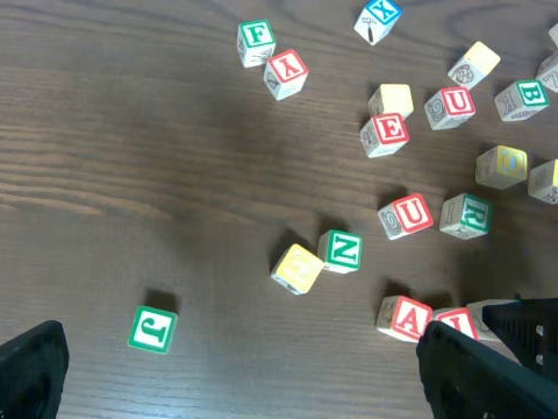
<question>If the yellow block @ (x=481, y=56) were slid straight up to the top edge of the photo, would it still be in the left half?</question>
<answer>no</answer>
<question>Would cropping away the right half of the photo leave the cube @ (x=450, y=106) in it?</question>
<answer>no</answer>
